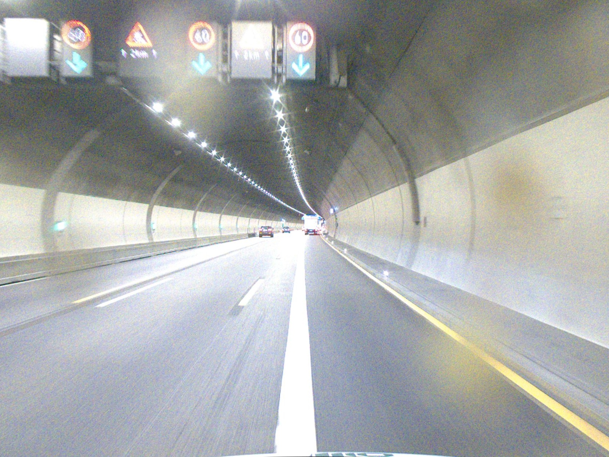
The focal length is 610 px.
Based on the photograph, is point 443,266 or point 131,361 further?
point 443,266

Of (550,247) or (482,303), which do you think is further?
(482,303)

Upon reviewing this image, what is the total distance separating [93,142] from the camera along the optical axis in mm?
31906

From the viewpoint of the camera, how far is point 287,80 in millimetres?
16818

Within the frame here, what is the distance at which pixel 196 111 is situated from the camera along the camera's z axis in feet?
119

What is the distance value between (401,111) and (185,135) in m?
26.2

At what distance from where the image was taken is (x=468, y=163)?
14.3m

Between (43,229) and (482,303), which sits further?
(43,229)

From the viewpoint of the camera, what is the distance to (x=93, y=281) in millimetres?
17165

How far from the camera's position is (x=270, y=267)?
75.9 ft

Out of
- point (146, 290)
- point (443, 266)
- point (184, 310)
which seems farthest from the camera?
point (443, 266)

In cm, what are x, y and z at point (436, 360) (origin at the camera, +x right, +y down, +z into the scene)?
(157, 149, 726)

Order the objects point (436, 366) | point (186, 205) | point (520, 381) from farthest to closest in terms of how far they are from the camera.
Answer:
point (186, 205) > point (436, 366) > point (520, 381)

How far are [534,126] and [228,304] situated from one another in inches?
254

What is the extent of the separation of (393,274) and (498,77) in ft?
29.7

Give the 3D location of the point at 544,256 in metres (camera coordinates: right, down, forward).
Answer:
(3.94, 0.44, 10.02)

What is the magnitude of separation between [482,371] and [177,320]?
5295mm

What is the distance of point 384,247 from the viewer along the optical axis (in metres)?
28.9

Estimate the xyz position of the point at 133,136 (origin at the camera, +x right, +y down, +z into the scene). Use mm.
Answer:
(-9869, -5087, 35598)

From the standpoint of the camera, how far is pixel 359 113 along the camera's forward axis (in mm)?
23087

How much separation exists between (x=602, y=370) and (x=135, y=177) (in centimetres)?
3977

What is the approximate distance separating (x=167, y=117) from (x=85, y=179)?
18.5 ft

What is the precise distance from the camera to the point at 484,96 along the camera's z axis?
11.7m
